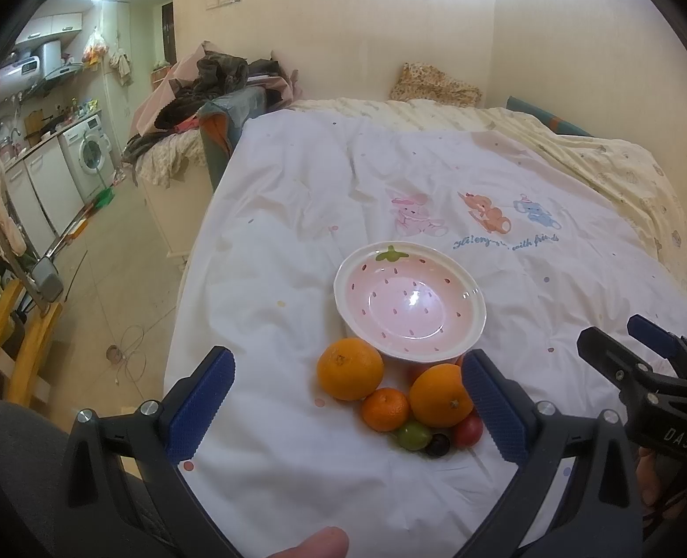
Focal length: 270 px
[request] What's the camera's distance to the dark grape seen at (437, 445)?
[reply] About 8.1 in.
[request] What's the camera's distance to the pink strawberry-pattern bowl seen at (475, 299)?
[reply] About 13.2 in.
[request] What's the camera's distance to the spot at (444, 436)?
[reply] About 8.3 in.
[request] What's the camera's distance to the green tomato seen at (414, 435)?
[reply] About 8.3 in.
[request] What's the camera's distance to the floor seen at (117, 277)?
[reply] About 40.5 in.
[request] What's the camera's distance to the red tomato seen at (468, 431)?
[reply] About 8.0 in.
